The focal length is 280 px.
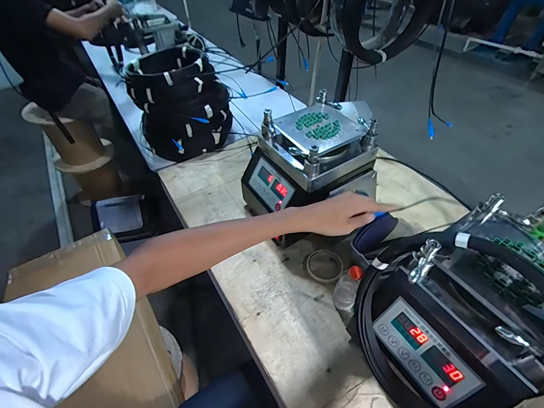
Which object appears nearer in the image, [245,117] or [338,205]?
[338,205]

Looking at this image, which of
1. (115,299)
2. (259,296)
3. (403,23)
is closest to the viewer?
(115,299)

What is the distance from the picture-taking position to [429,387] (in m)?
0.437

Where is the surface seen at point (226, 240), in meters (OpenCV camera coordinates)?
(-0.073, 0.058, 0.444)

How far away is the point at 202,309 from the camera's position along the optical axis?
1.318m

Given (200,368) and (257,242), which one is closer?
(257,242)

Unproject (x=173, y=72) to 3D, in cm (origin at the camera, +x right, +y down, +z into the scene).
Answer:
(-31.6, -42.1, 89.8)

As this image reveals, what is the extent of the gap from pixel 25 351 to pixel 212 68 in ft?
3.126

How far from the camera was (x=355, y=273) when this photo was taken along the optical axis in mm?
563

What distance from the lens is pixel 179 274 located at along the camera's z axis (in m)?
0.419

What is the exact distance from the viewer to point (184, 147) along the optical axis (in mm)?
990

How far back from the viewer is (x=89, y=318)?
0.273 metres

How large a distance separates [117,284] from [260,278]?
41.8 cm

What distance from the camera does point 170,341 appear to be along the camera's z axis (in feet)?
3.393

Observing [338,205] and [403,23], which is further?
[403,23]

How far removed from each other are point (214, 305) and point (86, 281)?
1.084m

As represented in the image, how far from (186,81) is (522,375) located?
39.65 inches

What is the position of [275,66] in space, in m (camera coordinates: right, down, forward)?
(0.016, -0.691, 1.411)

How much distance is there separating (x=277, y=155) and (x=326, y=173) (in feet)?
0.432

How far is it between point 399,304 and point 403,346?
0.222ft

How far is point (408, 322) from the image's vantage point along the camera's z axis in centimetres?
46.5

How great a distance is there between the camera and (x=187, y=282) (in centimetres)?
139.5

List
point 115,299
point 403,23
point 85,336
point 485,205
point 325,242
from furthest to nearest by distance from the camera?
point 403,23 → point 325,242 → point 485,205 → point 115,299 → point 85,336
